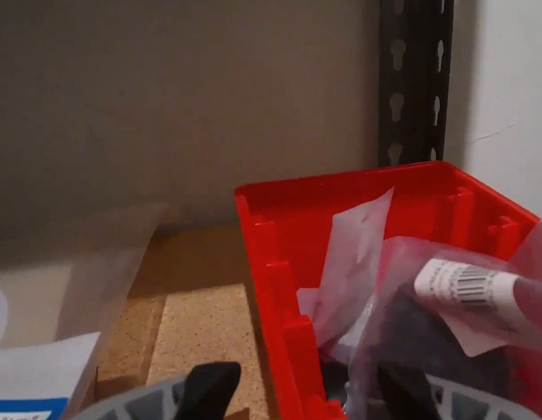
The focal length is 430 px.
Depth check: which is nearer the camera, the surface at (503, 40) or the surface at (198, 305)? The surface at (198, 305).
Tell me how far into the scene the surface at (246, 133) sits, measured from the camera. 33.0cm.
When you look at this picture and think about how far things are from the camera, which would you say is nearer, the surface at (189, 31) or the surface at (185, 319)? The surface at (185, 319).
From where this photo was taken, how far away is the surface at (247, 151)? 33.6cm.
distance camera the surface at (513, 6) 31.8cm.
